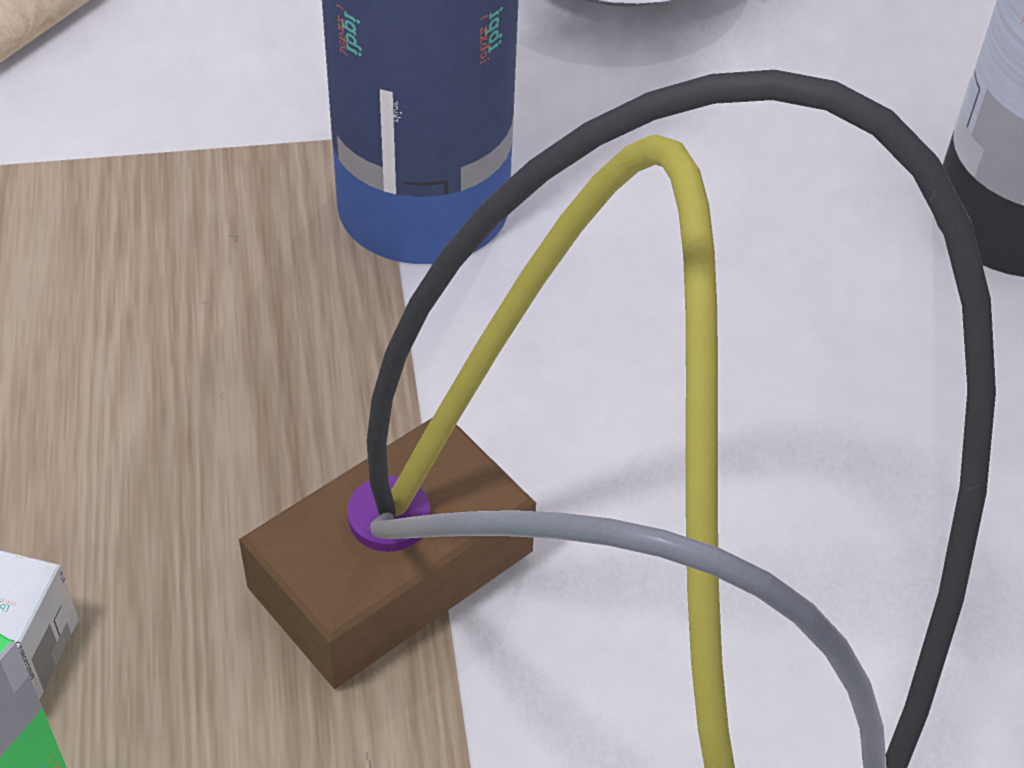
<question>Is the surface at (739, 668) located more distant from the camera compared to the surface at (404, 233)?
[A] Yes [B] No</question>
<answer>[B]</answer>
<question>Depth reading at the surface at (304, 151)?
[A] 5686 millimeters [B] 2873 millimeters [C] 733 millimeters [D] 1451 millimeters</question>
<answer>[C]</answer>
<question>How far does the camera sit from the surface at (46, 726)?
[A] 274 millimeters [B] 405 millimeters [C] 598 millimeters [D] 884 millimeters</question>
<answer>[B]</answer>
<question>Let me know the depth of the surface at (933, 388).
[A] 315 millimeters [B] 2882 millimeters [C] 659 millimeters [D] 1378 millimeters</question>
<answer>[C]</answer>
<question>From the surface at (933, 388), how far is the surface at (260, 490)?
[A] 138 millimeters [B] 35 millimeters [C] 272 millimeters [D] 70 millimeters</question>
<answer>[C]</answer>
<question>In terms of depth, which comes first from the camera: the surface at (849, 72) or the surface at (260, 490)?
[A] the surface at (849, 72) [B] the surface at (260, 490)</question>
<answer>[B]</answer>
